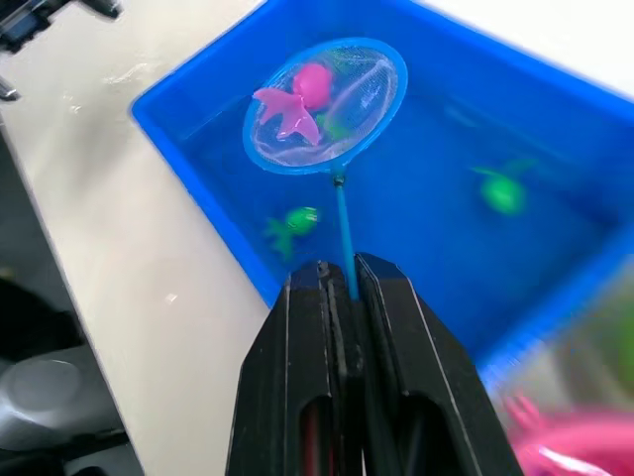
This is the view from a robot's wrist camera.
The actual distance between the spot at (574, 360) and the spot at (328, 276) is close to eighteen centimetres.
The camera's distance to the pink fish at (288, 106) comes out to eighteen centimetres.
The pink fish at (288, 106) lies at a distance from the spot at (123, 80) of about thirty-five centimetres.
Looking through the camera, the spot at (328, 276) is about eight centimetres away.
The spot at (123, 80) is at a depth of forty-four centimetres.
The photo places the spot at (390, 338) at a depth of six centimetres.
The spot at (315, 94) is at a depth of eighteen centimetres.
